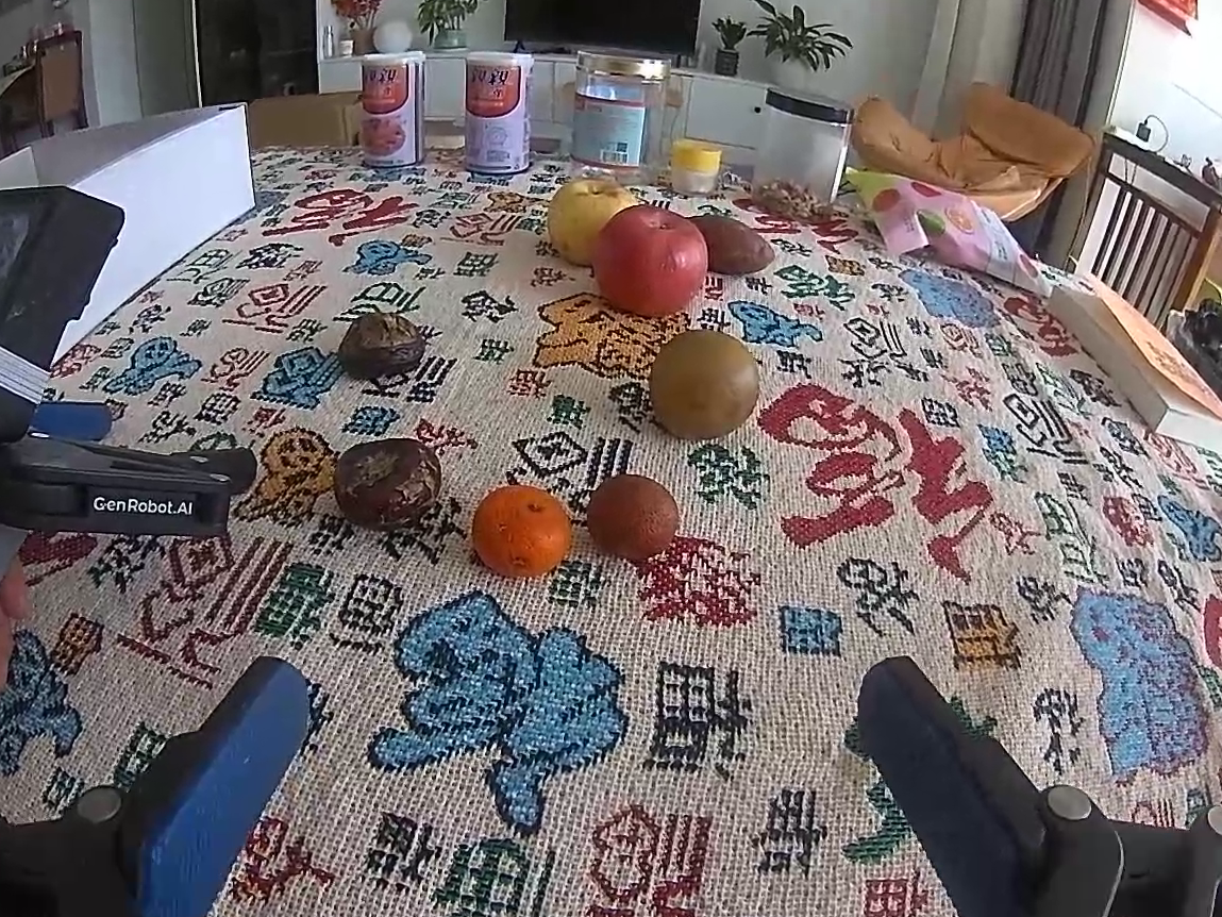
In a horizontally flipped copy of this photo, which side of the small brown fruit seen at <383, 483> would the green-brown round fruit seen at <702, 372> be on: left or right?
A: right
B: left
B
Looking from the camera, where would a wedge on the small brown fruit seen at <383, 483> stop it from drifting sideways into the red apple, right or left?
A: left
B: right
B
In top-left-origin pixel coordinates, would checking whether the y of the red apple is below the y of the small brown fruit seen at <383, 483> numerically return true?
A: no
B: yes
B
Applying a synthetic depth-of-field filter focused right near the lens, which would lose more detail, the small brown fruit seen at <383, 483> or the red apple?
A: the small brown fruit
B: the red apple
B
